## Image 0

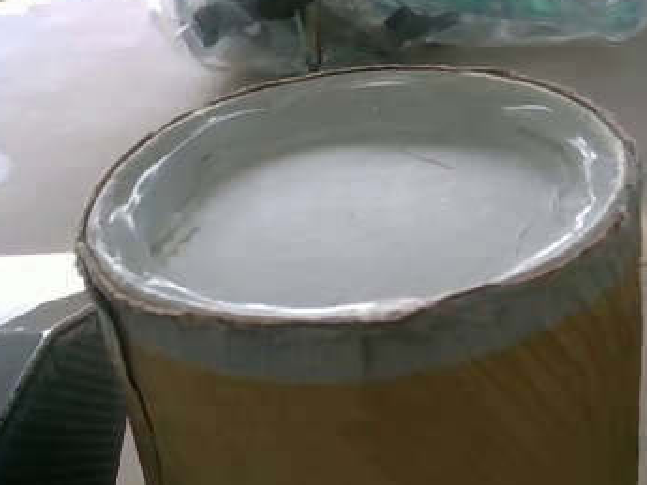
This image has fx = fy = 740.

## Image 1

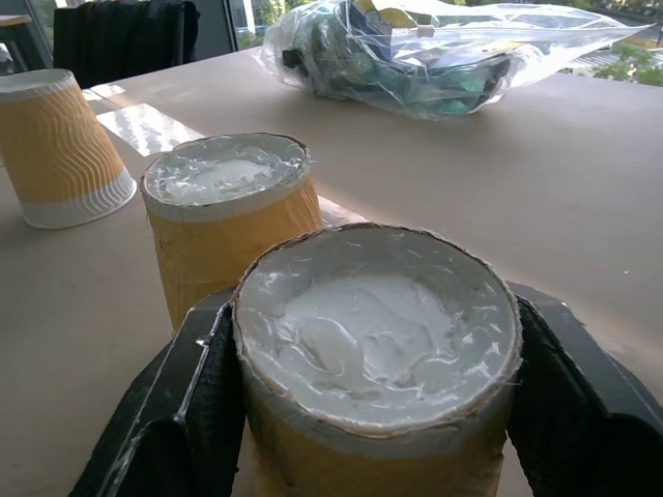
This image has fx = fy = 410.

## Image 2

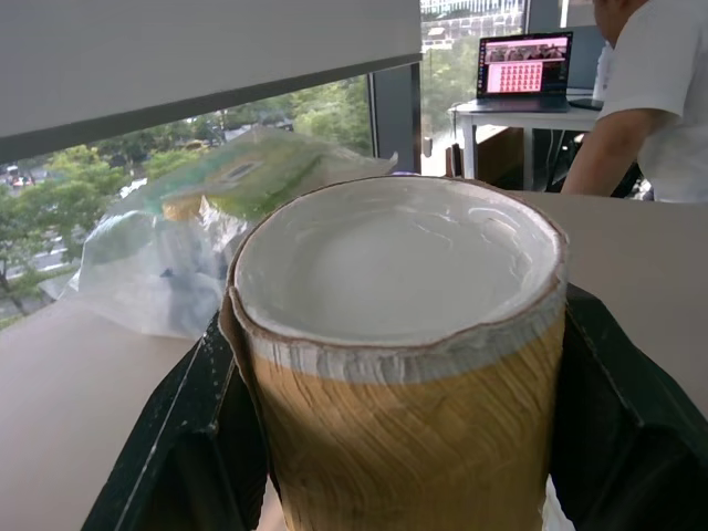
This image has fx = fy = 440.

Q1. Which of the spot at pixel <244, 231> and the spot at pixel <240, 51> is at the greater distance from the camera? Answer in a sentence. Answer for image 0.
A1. Depth comparison of the spot at pixel <244, 231> and the spot at pixel <240, 51>: the farther is the spot at pixel <240, 51>.

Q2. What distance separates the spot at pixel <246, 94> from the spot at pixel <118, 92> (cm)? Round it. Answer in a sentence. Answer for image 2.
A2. The direct distance between the spot at pixel <246, 94> and the spot at pixel <118, 92> works out to 22 cm.

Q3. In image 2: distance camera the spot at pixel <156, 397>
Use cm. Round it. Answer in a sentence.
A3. The spot at pixel <156, 397> appears at a camera distance of 6 cm.

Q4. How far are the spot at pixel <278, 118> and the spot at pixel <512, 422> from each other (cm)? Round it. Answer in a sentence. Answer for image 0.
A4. Measured point to point, the spot at pixel <278, 118> and the spot at pixel <512, 422> are 5 cm apart.

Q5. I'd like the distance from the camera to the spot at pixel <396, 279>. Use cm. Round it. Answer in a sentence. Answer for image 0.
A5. The camera sees the spot at pixel <396, 279> at a depth of 6 cm.

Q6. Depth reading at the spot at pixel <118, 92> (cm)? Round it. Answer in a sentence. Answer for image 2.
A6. The distance between the lens and the spot at pixel <118, 92> is 56 cm.

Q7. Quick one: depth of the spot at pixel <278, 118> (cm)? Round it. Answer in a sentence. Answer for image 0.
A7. The z-distance from the camera to the spot at pixel <278, 118> is 9 cm.

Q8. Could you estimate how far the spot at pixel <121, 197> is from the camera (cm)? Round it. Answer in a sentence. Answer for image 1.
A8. Measured from the camera, the spot at pixel <121, 197> is 29 cm away.

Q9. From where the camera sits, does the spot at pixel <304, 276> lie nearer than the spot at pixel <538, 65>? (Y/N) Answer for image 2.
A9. Y

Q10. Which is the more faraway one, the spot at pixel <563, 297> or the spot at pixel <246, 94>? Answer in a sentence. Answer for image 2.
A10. Measured from the camera, the farther of the spot at pixel <563, 297> and the spot at pixel <246, 94> is the spot at pixel <246, 94>.

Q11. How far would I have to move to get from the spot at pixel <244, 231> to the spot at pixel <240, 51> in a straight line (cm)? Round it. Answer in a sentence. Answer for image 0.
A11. The direct distance between the spot at pixel <244, 231> and the spot at pixel <240, 51> works out to 26 cm.

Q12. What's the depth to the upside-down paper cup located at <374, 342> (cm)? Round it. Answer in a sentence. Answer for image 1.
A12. The estimated depth of the upside-down paper cup located at <374, 342> from the camera is 7 cm.

